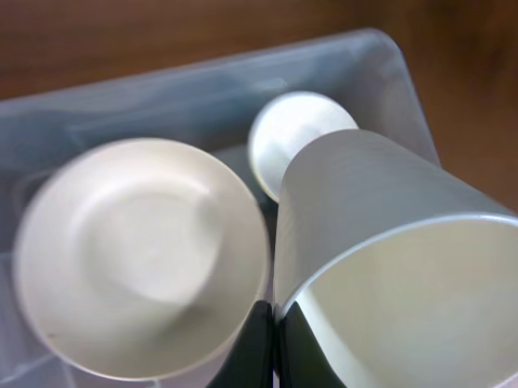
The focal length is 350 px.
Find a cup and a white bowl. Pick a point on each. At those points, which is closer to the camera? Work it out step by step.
Cup: pixel (427, 280), depth ≈ 14.2 cm
White bowl: pixel (142, 241), depth ≈ 34.0 cm
Depths: 14.2 < 34.0
Closer: cup
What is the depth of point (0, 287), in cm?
27.7
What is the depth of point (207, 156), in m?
0.33
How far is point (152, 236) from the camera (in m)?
0.34
